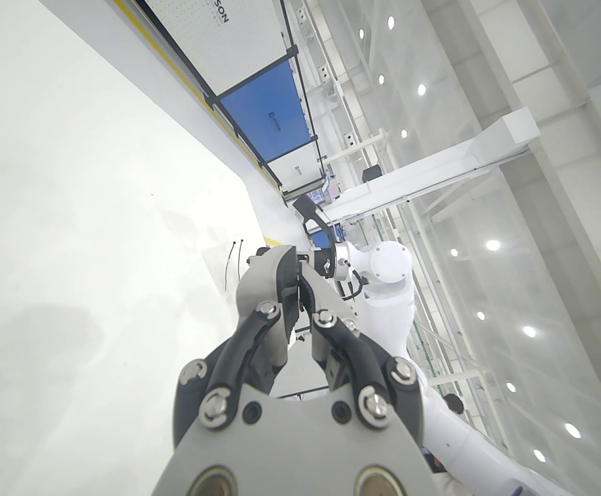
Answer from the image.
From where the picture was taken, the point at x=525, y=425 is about 3465 millimetres away.
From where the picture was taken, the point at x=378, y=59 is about 4088 millimetres away.
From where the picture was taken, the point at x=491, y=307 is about 3570 millimetres away.
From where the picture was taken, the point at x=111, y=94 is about 297 millimetres away.
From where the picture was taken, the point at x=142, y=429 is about 207 millimetres away.
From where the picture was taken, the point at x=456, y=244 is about 3935 millimetres away.
